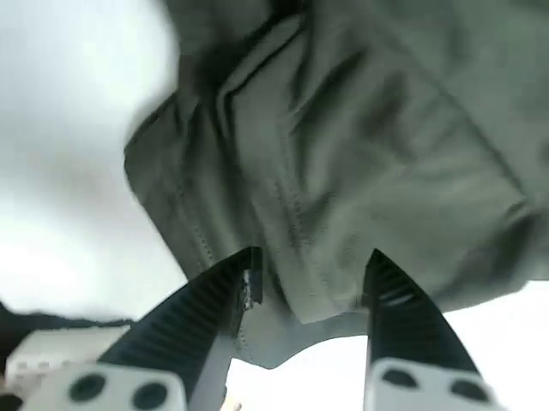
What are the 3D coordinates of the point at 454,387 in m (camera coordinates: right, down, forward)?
(0.032, 0.034, 0.073)

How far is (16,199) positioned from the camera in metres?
0.155

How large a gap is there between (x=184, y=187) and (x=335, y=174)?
5.9cm

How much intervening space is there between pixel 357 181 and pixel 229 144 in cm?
4.9

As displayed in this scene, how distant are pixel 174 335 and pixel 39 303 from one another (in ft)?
0.407

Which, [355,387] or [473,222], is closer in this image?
[473,222]

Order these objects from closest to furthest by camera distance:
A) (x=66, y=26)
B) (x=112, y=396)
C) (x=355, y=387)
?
(x=112, y=396)
(x=66, y=26)
(x=355, y=387)

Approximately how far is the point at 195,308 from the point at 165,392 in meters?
0.030

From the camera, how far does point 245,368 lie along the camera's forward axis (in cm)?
19.1

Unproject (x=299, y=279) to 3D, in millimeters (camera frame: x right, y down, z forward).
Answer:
(7, 31, 165)

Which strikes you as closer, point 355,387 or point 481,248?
point 481,248

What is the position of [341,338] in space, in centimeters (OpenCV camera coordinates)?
(2.7, 6.2, 18.1)

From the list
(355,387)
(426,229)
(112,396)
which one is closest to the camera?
(112,396)

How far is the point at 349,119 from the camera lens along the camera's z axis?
13.6 centimetres

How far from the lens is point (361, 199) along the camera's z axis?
0.485 feet

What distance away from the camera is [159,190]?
0.151m

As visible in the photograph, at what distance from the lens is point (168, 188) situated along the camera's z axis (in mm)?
151

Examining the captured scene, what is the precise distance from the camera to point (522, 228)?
0.496ft

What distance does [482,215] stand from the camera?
0.495 feet

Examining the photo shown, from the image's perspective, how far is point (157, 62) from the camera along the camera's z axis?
13.1cm

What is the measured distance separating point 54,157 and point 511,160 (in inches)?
6.63

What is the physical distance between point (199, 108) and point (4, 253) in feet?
0.359

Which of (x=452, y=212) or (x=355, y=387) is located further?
(x=355, y=387)
